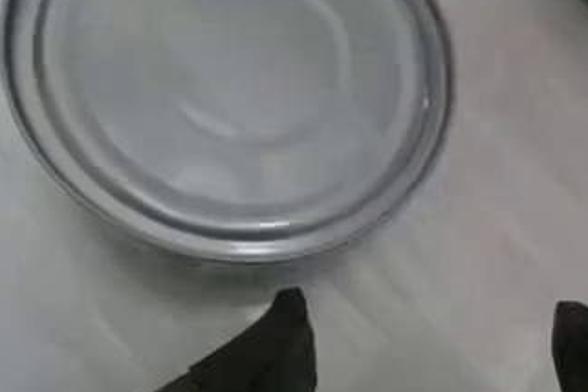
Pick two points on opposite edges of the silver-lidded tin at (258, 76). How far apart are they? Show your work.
True size ≈ 8.9 cm
Opposite edges: (4, 76), (451, 76)
Size in the image = 451 - 4 = 447 px
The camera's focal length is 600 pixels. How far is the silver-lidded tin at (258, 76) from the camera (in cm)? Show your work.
Depth = focal length × true size / size in the image = 600 × 8.9 / 447 = 11.9 cm
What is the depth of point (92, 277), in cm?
13.4
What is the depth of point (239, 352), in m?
0.08
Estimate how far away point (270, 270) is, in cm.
14.5
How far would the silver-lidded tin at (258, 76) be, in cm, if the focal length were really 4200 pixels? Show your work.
Depth = focal length × true size / size in the image = 4200 × 8.9 / 447 = 83.6 cm
